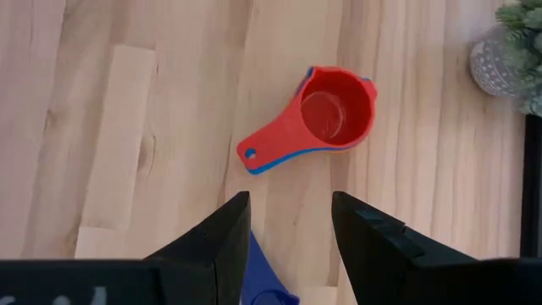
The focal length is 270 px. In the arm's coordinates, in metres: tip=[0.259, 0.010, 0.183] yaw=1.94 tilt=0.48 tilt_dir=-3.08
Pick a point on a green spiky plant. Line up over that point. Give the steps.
Green spiky plant: at (518, 15)
Going straight down, the gripper lands at: (249, 188)
Error right in the image ≈ 0.264 m
Error up in the image ≈ 0.177 m
Image right, in the arm's axes = (cos(yaw), sin(yaw)) = (cos(1.94), sin(1.94)) = (-0.361, 0.933)
Image up, in the arm's axes = (-sin(yaw), cos(yaw)) = (-0.933, -0.361)
Move = error right × image right + error up × image up = 0.264 × (-0.361, 0.933) + 0.177 × (-0.933, -0.361) = (-0.260, 0.182) m
Target = tip + move = (0.259, 0.010) + (-0.260, 0.182) = (-0.001, 0.192) m
Length of the move = √((-0.260)² + 0.182²) = 0.317 m
Lined up to begin with (within 0.02 m)? 0.317 ≥ 0.02, so no
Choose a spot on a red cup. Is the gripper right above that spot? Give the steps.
Red cup: at (324, 122)
Going straight down, the gripper lands at: (249, 188)
Error right in the image ≈ 0.082 m
Error up in the image ≈ 0.074 m
Image right, in the arm's axes = (cos(yaw), sin(yaw)) = (cos(1.94), sin(1.94)) = (-0.361, 0.933)
Image up, in the arm's axes = (-sin(yaw), cos(yaw)) = (-0.933, -0.361)
Move = error right × image right + error up × image up = 0.082 × (-0.361, 0.933) + 0.074 × (-0.933, -0.361) = (-0.099, 0.050) m
Target = tip + move = (0.259, 0.010) + (-0.099, 0.050) = (0.160, 0.060) m
Length of the move = √((-0.099)² + 0.050²) = 0.111 m
Lined up (within 0.02 m)? 0.111 ≥ 0.02, so no
